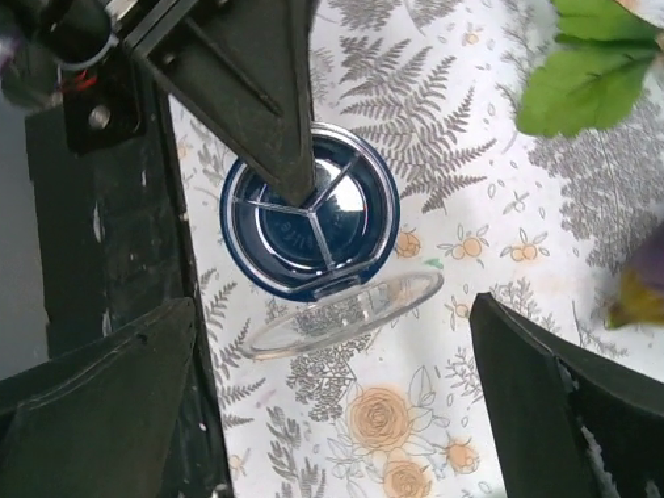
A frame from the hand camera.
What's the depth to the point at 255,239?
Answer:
About 21.2 cm
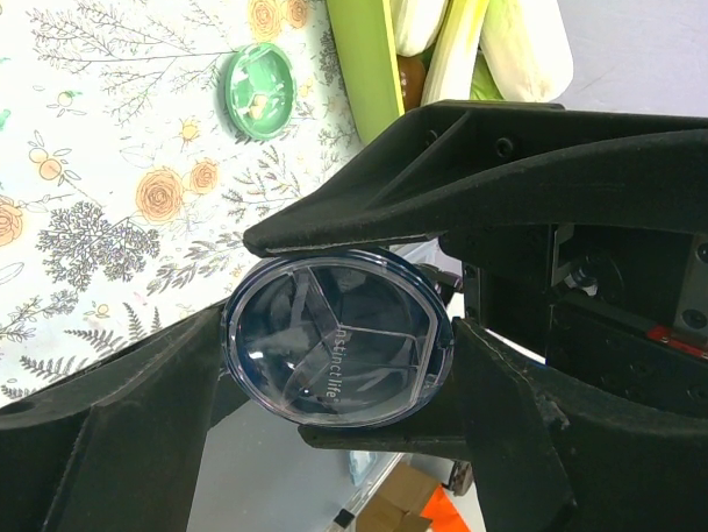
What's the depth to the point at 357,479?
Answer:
About 78.5 cm
